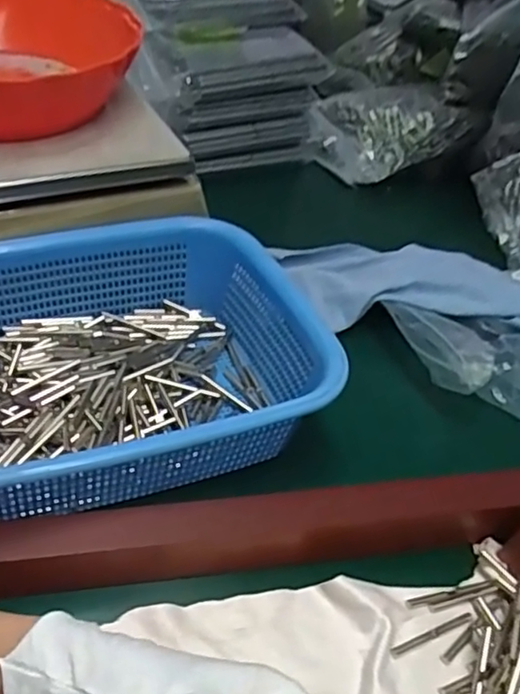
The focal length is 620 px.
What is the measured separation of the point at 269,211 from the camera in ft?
2.453

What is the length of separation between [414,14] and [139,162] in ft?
1.757

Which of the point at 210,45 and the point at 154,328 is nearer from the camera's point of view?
the point at 154,328

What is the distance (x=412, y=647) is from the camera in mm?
328

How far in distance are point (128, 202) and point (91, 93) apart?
76 millimetres

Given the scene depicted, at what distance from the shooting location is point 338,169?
733mm

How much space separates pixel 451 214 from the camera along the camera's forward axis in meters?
0.739

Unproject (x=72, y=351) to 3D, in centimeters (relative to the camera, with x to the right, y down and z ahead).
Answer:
(-13.4, 0.4, 43.2)

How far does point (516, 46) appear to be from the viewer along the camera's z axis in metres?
0.736

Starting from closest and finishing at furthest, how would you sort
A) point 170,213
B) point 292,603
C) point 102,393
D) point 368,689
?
point 368,689 → point 292,603 → point 102,393 → point 170,213

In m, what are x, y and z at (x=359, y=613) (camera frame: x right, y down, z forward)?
(0.053, 0.145, 0.331)

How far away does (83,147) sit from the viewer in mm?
456

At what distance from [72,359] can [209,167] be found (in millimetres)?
323

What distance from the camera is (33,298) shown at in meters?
0.452

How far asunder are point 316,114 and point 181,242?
0.322m

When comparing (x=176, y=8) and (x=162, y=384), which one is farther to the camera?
(x=176, y=8)

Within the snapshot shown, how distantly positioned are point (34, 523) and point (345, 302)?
310 mm

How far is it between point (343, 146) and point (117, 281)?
1.155 ft

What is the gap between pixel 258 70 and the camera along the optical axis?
0.665 metres

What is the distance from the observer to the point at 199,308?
0.514m

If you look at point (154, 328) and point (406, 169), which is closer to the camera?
point (154, 328)

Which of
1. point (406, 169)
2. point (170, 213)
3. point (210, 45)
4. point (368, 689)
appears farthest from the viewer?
point (406, 169)

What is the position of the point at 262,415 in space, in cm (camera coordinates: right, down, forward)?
(-0.1, 3.8, 34.2)
